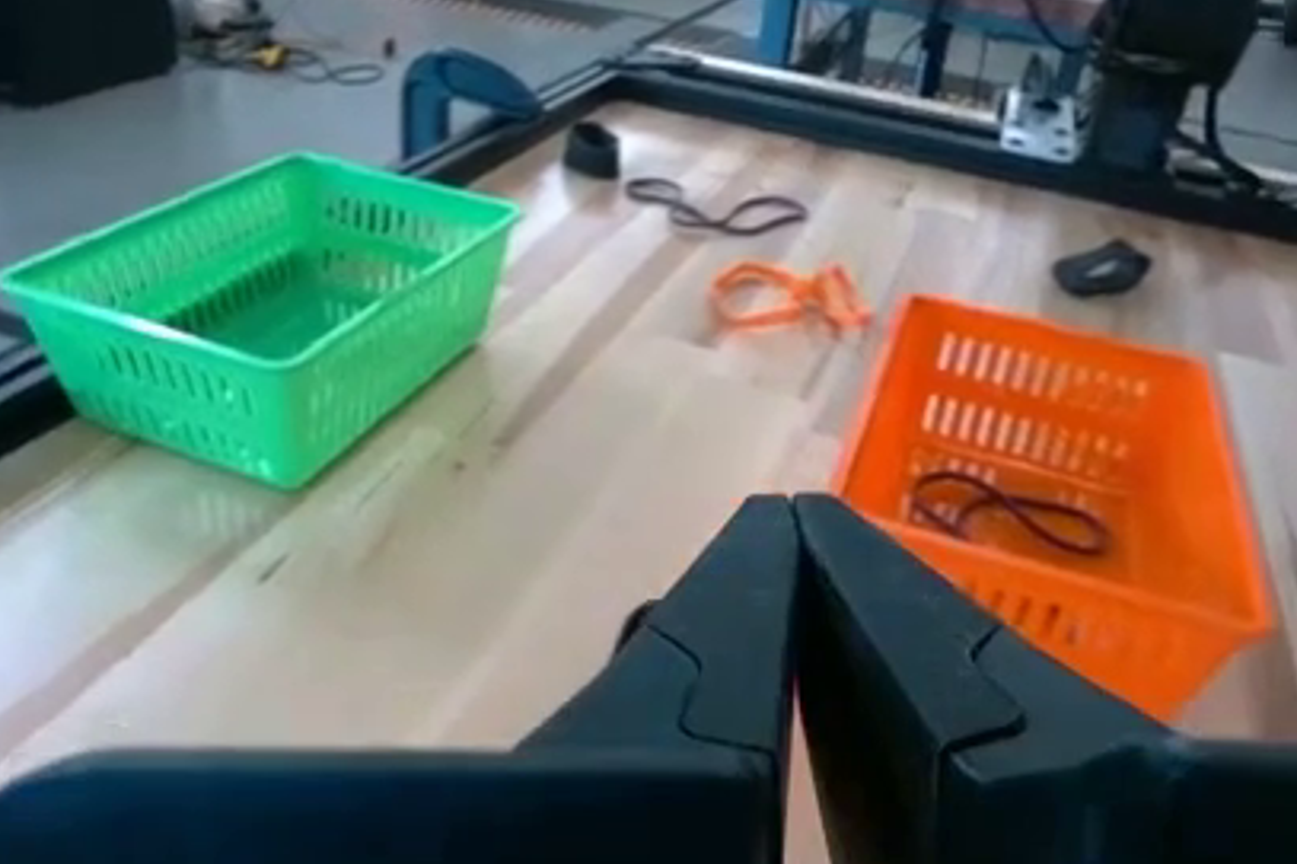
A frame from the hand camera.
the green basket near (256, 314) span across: 6.2 inches.
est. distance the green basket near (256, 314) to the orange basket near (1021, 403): 12.0 inches.
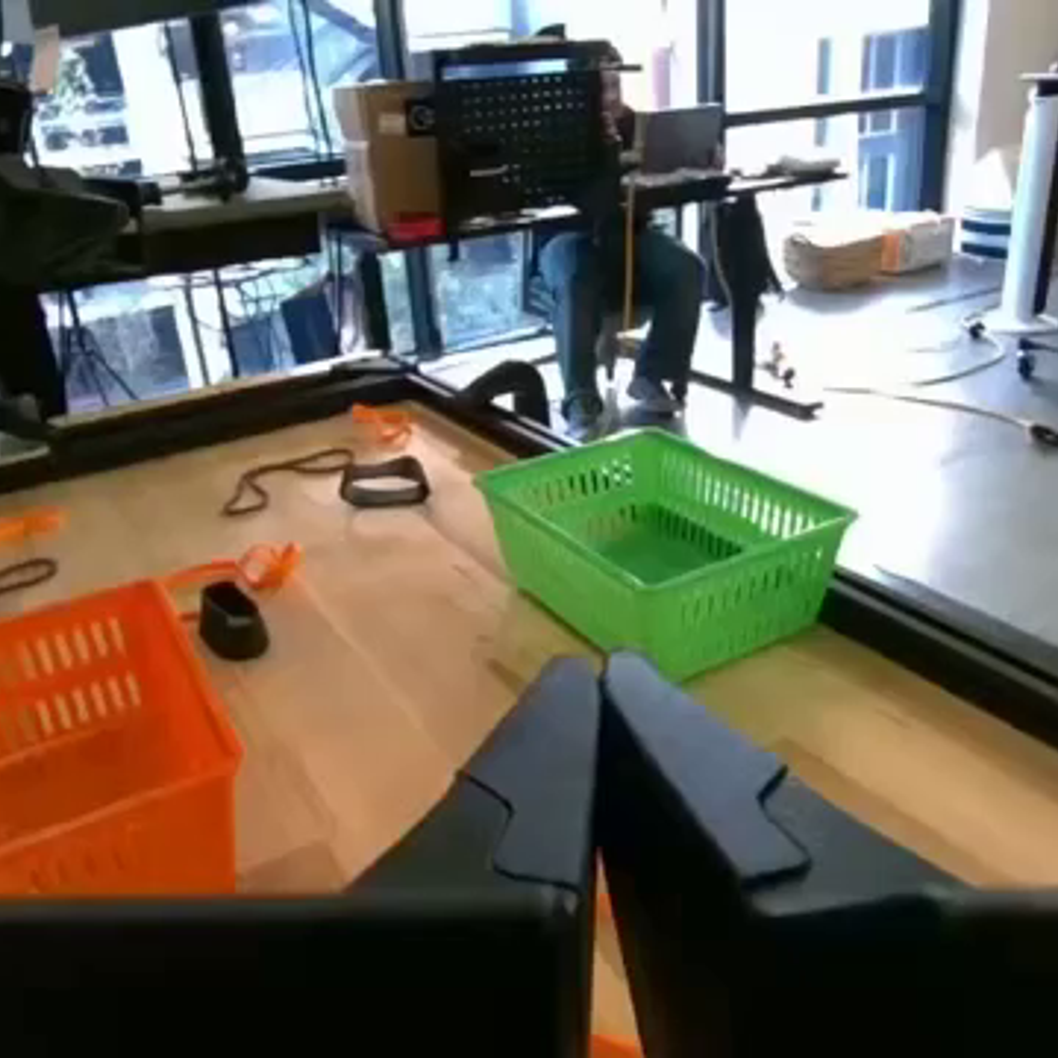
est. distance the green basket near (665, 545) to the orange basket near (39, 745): 12.0 inches.
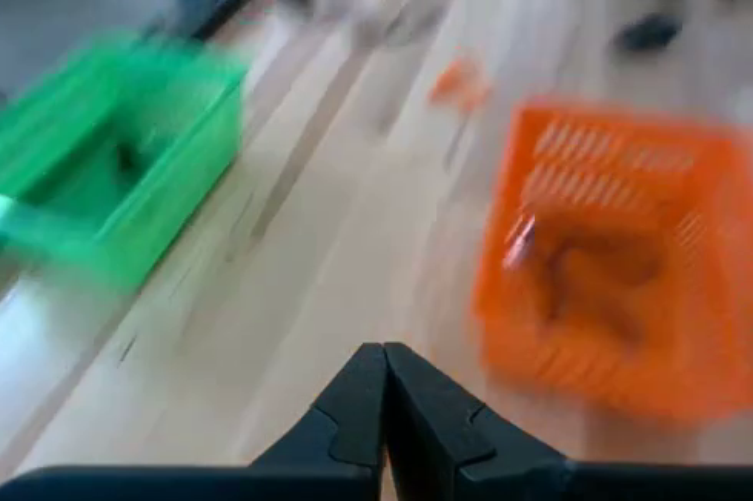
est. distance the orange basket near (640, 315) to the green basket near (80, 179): 12.9 inches.
